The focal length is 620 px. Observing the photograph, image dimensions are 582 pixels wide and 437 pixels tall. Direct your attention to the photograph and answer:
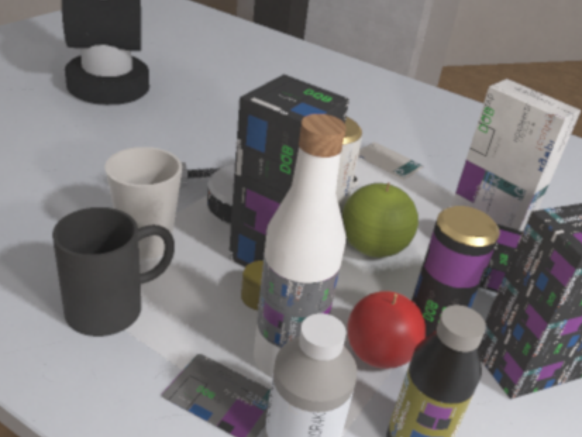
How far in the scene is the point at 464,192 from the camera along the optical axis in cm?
73.1

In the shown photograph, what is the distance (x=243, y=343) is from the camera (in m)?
0.56

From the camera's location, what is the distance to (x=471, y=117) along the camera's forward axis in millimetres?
992

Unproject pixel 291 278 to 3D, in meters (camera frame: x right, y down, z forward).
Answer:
(0.000, 0.045, 0.457)

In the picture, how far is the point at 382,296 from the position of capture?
20.97 inches

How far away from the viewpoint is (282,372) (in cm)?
42.0

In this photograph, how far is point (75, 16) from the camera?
81.6 centimetres

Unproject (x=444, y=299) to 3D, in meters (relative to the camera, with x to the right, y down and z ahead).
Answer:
(0.134, 0.071, 0.531)

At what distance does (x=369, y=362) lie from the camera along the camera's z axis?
0.53 metres

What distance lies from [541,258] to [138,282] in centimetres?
33.9

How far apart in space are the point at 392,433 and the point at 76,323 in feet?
0.92

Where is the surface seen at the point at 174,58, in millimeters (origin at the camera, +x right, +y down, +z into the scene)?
(-196, -269, 1043)

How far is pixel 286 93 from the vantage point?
54.9 cm

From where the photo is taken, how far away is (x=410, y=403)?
441 millimetres
